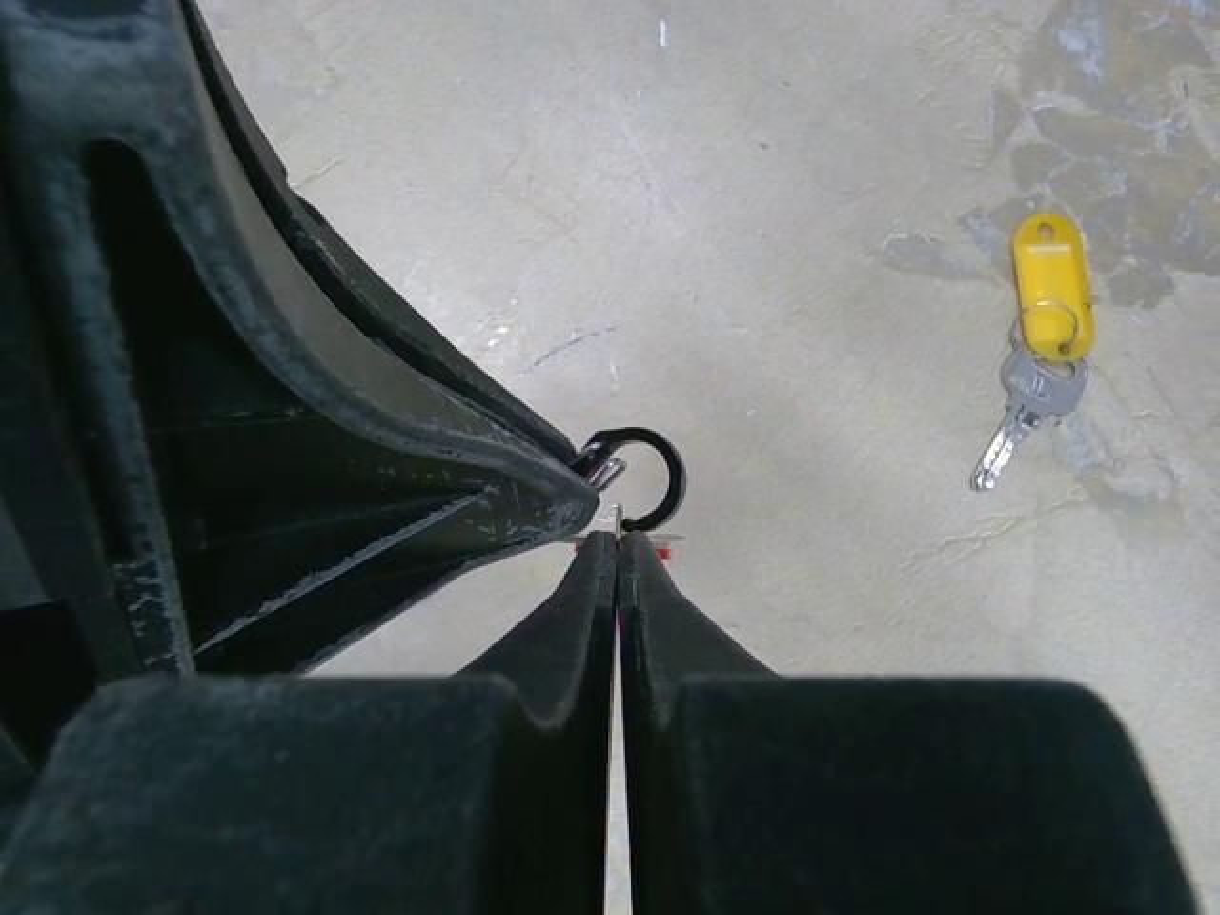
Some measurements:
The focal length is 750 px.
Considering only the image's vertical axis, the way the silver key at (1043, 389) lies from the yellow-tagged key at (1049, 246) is down.
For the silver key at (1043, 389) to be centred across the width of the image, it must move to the left.
